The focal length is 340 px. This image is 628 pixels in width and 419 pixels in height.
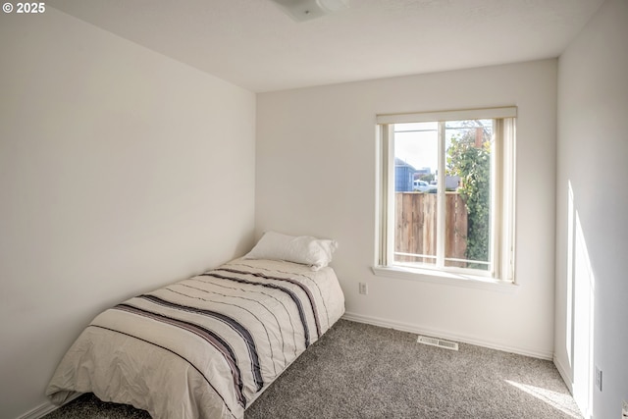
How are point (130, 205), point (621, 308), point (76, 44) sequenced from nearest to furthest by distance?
point (621, 308)
point (76, 44)
point (130, 205)

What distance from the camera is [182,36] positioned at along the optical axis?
2.34 meters

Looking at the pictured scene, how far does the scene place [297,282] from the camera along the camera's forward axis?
2.81 metres

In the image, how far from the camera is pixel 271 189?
3.82 meters

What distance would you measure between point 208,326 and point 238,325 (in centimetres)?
19

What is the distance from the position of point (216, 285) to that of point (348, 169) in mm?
1680

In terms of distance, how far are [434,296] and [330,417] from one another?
61.1 inches

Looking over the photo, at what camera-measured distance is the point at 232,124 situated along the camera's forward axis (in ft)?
11.6

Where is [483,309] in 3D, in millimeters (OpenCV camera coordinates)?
(1474, 871, 2932)

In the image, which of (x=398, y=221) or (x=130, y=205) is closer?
(x=130, y=205)

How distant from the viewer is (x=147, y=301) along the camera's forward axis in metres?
2.31

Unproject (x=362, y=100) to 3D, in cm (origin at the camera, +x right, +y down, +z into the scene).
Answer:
(48, -107, 332)

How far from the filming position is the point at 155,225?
2.71 m

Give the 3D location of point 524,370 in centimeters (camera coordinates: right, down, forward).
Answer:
(159, 122, 254)

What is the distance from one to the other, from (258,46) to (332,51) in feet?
1.81

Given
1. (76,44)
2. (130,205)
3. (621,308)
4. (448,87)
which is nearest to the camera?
(621,308)

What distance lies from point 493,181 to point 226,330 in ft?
8.28

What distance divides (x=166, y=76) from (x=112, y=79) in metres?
0.49

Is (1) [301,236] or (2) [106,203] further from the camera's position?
(1) [301,236]

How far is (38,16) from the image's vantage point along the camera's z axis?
1.93 m

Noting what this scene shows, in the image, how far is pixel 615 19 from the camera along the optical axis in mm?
1714

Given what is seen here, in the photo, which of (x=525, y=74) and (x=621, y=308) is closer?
(x=621, y=308)

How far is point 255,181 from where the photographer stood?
390 centimetres
